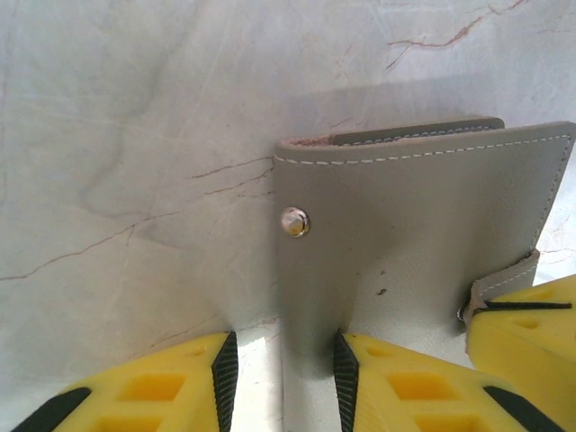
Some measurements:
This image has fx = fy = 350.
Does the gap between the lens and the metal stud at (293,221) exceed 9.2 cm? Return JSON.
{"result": false}
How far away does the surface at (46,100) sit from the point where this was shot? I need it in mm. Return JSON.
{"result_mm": 57}
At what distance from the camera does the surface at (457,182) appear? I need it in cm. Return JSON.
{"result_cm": 8.1}
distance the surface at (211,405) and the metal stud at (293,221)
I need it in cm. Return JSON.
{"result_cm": 3.8}
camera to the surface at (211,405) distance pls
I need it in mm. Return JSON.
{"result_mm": 66}
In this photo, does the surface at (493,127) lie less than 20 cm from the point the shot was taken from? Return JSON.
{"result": true}
